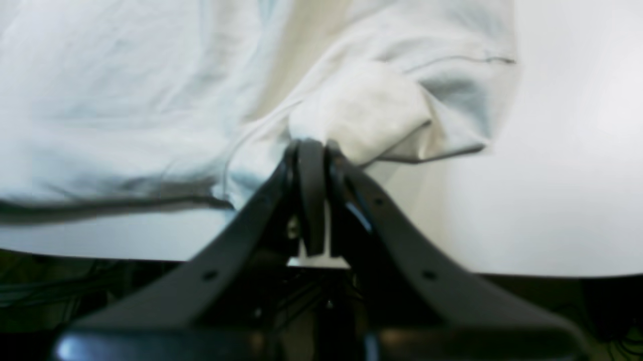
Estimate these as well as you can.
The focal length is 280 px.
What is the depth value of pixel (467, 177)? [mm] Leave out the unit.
186
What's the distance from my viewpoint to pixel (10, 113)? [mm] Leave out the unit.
322
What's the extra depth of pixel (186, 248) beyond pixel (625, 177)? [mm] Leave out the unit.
72
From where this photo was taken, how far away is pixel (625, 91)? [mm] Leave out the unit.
170
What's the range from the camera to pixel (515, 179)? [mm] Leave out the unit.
179
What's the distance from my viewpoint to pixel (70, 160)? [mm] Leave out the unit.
277
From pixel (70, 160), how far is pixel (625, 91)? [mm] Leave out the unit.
461
